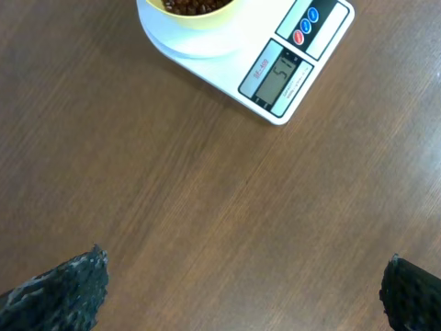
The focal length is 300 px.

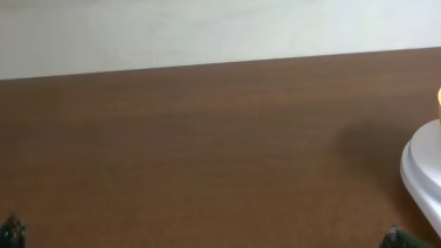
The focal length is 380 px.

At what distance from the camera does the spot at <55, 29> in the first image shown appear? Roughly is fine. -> 378 mm
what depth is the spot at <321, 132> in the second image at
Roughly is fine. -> 438 mm
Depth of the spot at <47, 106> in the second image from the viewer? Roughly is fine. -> 533 mm
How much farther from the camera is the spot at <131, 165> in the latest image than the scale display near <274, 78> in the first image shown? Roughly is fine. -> 95 mm
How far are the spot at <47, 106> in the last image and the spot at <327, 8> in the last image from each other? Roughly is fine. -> 441 mm
